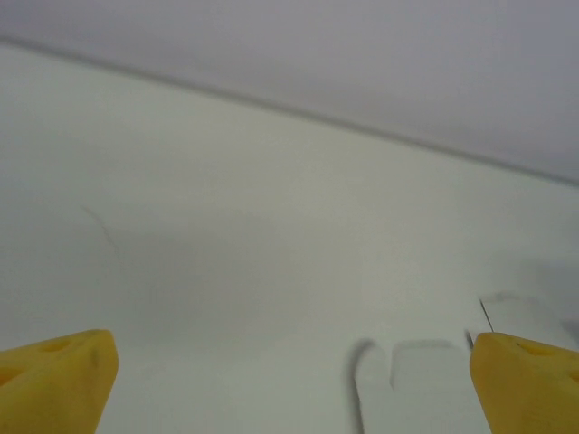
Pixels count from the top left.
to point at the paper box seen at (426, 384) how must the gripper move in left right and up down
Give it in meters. Right: 0.115 m; down: 0.189 m.
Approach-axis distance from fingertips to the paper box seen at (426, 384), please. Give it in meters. 0.140 m.
